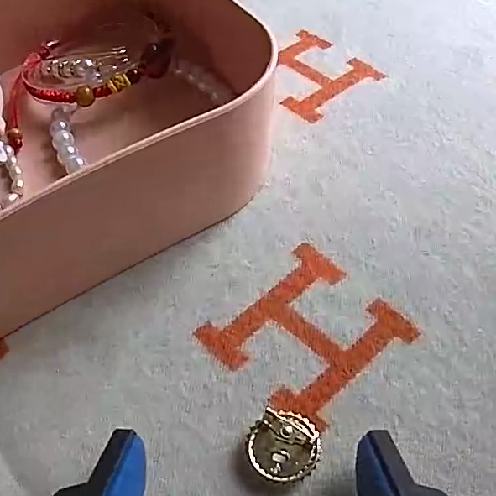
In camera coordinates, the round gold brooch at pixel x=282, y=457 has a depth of 12.7 centimetres.
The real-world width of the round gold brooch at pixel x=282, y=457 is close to 1.9 centimetres.
